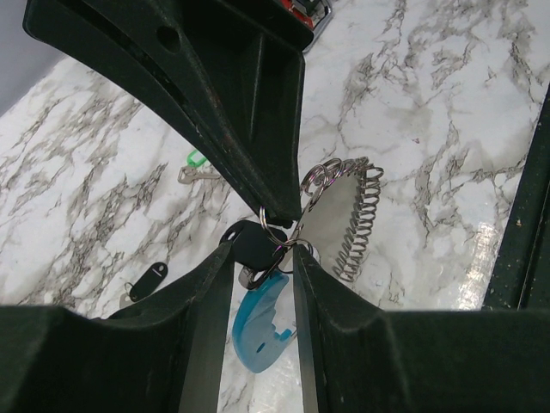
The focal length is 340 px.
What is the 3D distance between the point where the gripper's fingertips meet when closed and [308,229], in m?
0.034

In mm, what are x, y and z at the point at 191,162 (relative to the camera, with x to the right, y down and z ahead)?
(-107, -60, 417)

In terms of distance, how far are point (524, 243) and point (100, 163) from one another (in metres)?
0.495

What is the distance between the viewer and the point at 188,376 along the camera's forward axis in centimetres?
7.6

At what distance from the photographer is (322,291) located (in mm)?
93

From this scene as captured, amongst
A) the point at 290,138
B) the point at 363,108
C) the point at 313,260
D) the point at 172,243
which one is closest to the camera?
the point at 313,260

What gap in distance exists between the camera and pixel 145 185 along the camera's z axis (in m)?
0.417

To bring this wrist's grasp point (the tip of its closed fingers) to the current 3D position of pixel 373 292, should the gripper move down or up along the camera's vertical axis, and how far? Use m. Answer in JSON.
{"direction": "down", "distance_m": 0.057}

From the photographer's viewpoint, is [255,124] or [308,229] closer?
[255,124]

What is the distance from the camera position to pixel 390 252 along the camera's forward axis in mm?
326

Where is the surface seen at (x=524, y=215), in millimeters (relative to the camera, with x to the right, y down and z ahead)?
(239, 5, 322)

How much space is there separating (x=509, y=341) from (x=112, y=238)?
1.372 feet

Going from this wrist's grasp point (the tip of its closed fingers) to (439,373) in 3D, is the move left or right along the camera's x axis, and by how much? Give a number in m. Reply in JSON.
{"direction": "right", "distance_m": 0.021}

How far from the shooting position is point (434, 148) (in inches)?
14.50

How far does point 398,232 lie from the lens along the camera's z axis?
0.333 meters

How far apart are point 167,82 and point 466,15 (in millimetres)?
486

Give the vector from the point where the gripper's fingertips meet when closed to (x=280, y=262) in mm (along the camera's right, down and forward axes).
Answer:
(8, 7, 16)

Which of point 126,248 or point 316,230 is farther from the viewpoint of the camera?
point 126,248

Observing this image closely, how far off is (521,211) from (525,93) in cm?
15.2

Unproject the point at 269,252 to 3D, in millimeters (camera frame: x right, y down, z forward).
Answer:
(-4, 20, 161)

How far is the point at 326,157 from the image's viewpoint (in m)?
0.387

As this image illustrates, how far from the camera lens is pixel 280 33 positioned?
0.488ft

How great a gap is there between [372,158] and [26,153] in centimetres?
48.3

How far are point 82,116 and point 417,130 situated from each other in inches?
18.40

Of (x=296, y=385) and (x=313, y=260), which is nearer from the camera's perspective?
(x=313, y=260)

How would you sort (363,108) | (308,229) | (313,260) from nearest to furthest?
(313,260) < (308,229) < (363,108)

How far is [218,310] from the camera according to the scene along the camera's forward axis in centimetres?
11.3
